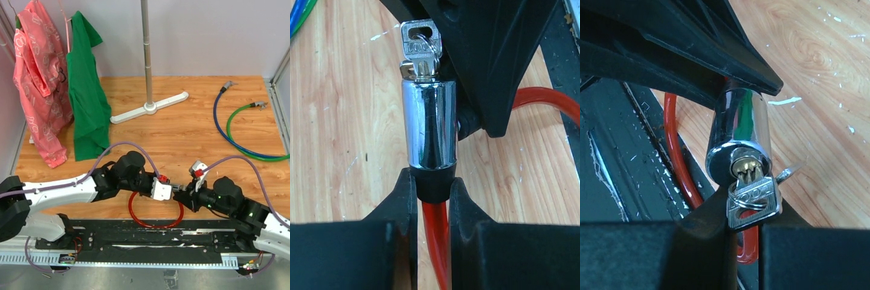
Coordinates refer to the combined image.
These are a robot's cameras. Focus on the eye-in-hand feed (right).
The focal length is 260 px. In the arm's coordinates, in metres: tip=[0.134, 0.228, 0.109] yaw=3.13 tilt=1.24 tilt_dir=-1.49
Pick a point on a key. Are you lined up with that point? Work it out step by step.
Key: pixel (753, 202)
Going straight down, the gripper lands at: (752, 177)
Offset right in the picture ≈ 0.018 m
Offset up in the picture ≈ -0.022 m
Picture right, in the arm's axes = (cos(yaw), sin(yaw)) = (cos(3.13), sin(3.13)) = (-1.000, 0.012)
Picture up, in the arm's axes = (-sin(yaw), cos(yaw)) = (-0.012, -1.000)
Move = offset right × picture right + offset up × picture up = 0.018 × (-1.000, 0.012) + (-0.022) × (-0.012, -1.000) = (-0.018, 0.022) m
Target = tip + move = (0.134, 0.228) + (-0.018, 0.022) = (0.116, 0.250) m
Distance to move = √((-0.018)² + 0.022²) = 0.028 m
Lined up (within 0.02 m)? 0.028 ≥ 0.02, so no
